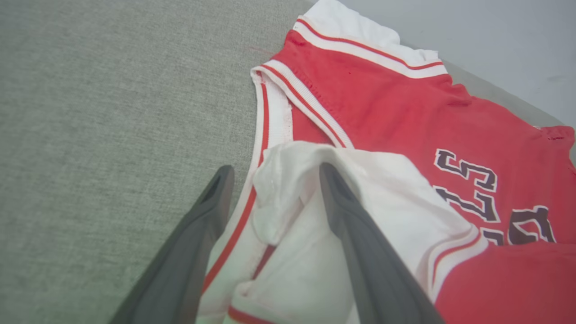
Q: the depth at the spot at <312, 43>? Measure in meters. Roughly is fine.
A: 0.19m
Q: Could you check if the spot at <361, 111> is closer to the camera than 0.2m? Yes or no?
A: yes
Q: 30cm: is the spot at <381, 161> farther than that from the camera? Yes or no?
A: no
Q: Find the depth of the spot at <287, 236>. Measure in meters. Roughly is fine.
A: 0.10m
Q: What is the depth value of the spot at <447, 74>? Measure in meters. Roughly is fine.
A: 0.22m
